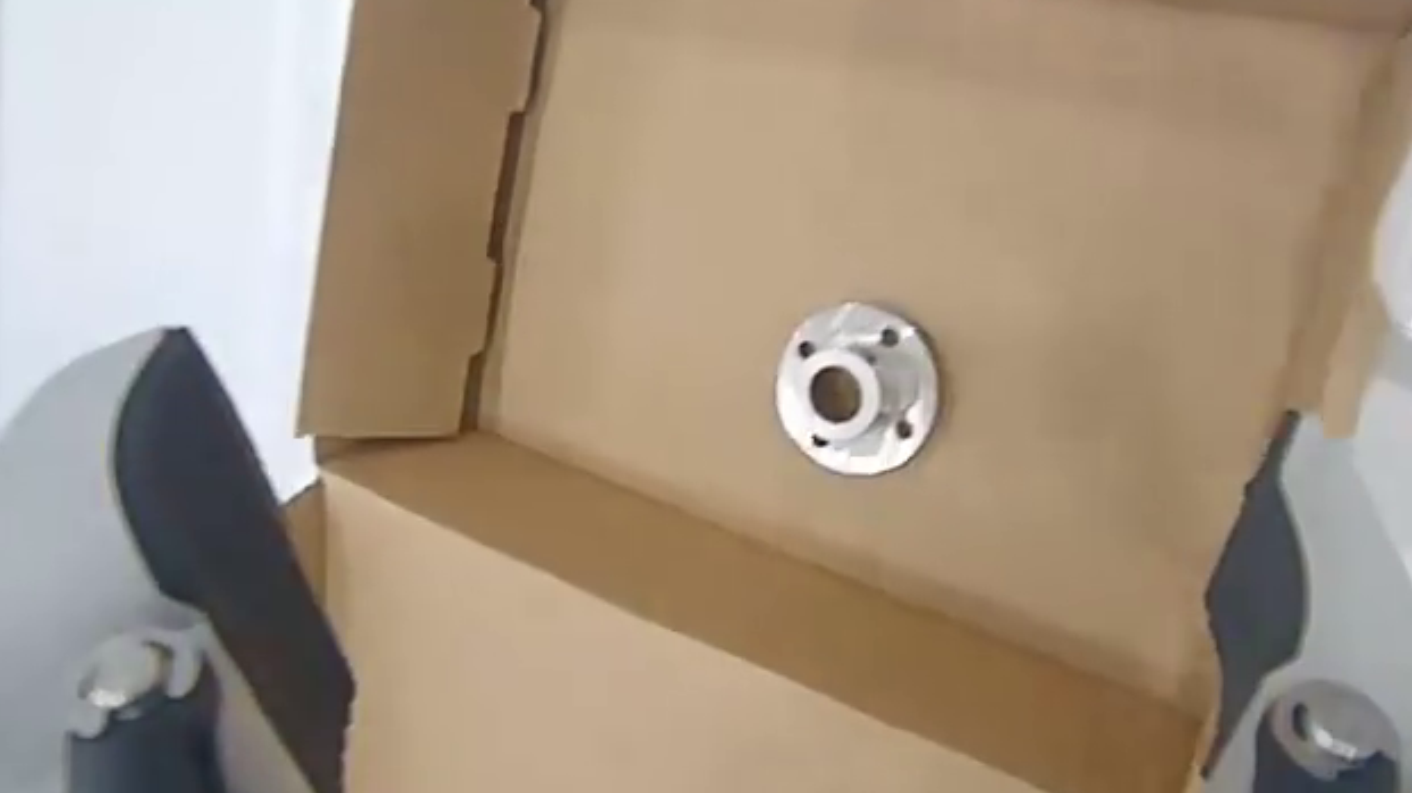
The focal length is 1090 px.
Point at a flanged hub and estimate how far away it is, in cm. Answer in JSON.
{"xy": [858, 394], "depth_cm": 33.6}
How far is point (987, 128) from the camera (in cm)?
31.5
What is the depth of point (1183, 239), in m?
0.298
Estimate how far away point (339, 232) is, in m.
0.355
